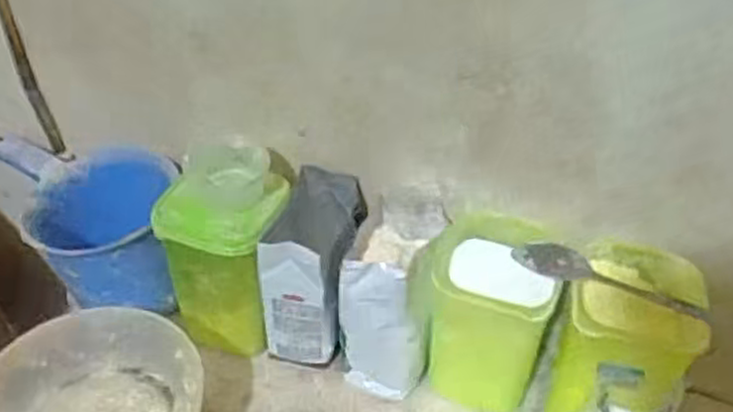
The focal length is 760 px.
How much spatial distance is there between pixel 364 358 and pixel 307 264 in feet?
0.329

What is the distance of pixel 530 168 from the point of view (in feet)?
1.945

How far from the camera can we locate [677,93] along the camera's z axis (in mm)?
524

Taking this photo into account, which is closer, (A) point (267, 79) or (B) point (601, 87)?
(B) point (601, 87)

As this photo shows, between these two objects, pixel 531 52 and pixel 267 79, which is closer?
pixel 531 52

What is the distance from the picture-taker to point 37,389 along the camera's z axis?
24.18 inches

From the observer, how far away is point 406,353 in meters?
0.635

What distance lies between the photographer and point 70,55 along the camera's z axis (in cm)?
66.7

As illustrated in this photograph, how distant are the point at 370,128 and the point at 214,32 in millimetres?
146

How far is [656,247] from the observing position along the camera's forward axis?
0.596m

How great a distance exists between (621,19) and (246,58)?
0.286 meters

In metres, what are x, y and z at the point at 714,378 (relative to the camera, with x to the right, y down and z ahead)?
(0.293, 0.145, 0.641)

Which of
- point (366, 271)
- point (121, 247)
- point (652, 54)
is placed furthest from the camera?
point (121, 247)

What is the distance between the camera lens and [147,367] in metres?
0.642

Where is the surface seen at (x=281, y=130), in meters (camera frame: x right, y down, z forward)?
(-0.072, -0.064, 0.645)

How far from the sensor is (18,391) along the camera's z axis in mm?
604

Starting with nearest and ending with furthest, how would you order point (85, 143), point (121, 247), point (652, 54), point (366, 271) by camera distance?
point (652, 54), point (366, 271), point (121, 247), point (85, 143)

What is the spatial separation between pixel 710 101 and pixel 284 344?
39.3 cm

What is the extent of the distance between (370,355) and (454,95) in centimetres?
22.3

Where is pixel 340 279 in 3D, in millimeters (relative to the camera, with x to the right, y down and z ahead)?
(-21, 58, 600)

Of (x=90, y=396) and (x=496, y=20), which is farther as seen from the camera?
(x=90, y=396)

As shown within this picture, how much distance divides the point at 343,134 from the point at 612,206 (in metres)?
0.223

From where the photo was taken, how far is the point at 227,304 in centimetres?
65.1
